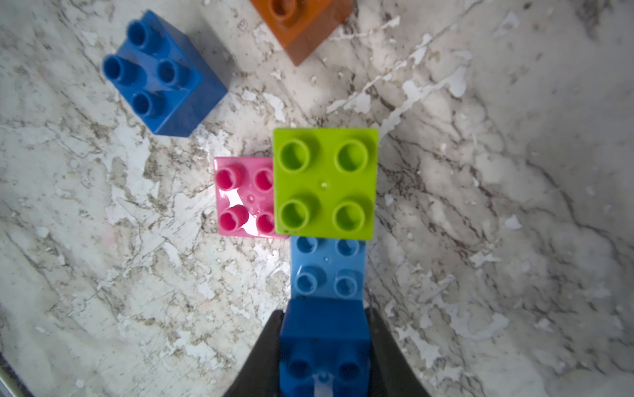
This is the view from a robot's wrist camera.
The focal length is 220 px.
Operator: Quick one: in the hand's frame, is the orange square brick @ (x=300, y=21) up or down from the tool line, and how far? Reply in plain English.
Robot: You'd move 10.4 centimeters up.
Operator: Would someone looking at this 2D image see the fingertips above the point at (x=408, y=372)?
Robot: Yes.
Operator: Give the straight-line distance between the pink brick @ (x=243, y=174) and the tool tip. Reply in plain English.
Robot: 6.7 centimeters in a straight line.
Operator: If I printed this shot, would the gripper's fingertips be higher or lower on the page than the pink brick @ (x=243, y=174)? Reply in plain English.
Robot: In the shot, the gripper's fingertips appear lower than the pink brick @ (x=243, y=174).
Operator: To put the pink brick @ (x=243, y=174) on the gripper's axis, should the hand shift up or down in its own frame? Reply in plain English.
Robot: The gripper should go up.
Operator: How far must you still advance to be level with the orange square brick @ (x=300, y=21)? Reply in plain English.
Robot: 3.2 centimeters forward.
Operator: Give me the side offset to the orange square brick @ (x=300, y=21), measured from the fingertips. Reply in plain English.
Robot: Should be 0.7 centimeters left.
